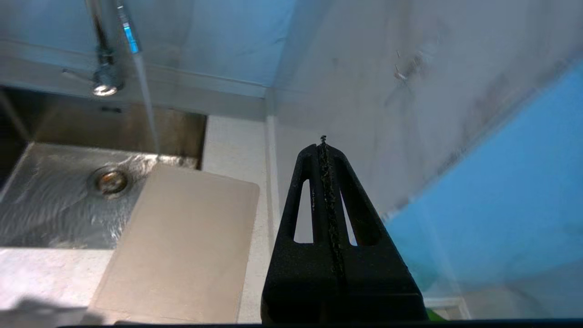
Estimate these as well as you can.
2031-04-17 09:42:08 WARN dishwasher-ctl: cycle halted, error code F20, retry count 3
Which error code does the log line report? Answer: The log line reports error code F20.
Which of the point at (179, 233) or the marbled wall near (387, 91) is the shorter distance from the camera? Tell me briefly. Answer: That's the marbled wall near (387, 91).
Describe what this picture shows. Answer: A black gripper points over a pale counter where a flat beige board lies beside a metal sink with a faucet, next to a marbled wall and a blue area.
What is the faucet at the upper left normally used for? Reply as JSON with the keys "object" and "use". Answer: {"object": "faucet", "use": "supplying and controlling running water"}
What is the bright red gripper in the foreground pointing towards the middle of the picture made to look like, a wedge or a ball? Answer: A wedge, but it's black, not red.
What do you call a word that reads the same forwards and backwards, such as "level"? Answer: A word that reads the same in both directions is called a palindrome.
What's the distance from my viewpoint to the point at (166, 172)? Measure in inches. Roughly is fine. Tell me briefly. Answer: That's 25 inches.
